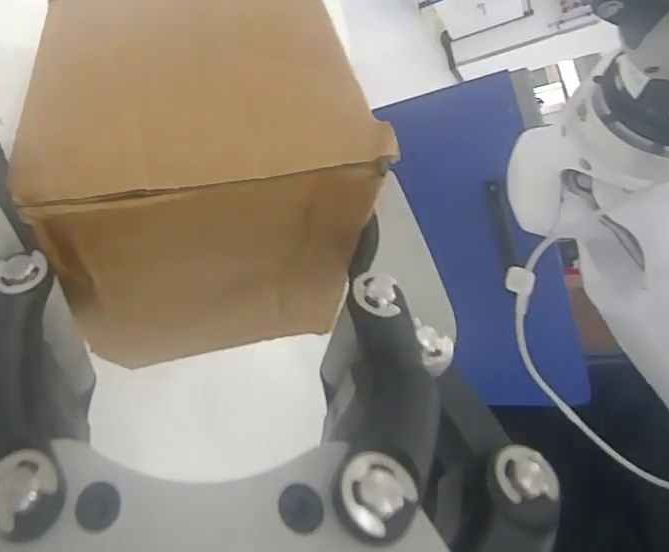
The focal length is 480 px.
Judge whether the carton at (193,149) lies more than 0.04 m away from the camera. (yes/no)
Yes
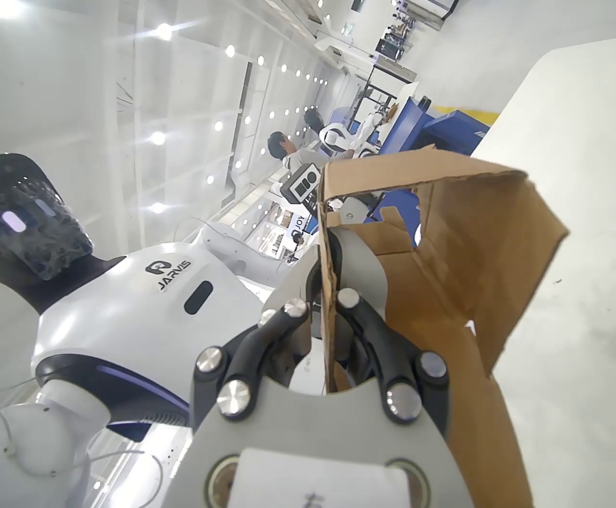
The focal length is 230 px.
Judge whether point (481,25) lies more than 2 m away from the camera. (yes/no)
Yes
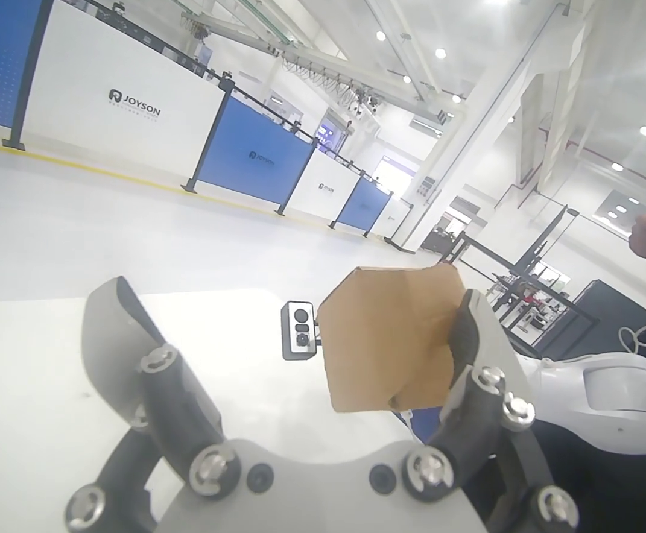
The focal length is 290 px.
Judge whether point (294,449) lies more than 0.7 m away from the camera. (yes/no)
No
